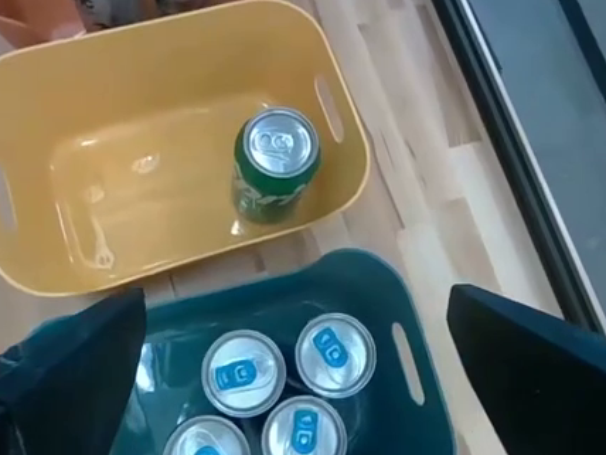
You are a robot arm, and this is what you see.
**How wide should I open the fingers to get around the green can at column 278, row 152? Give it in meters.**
0.058 meters.

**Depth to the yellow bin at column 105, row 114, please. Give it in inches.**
16.8 inches.

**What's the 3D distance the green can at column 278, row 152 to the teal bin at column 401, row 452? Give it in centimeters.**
24.3 centimeters.

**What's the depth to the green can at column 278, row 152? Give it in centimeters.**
32.9 centimeters.

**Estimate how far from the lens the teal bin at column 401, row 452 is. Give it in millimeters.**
347 millimeters.

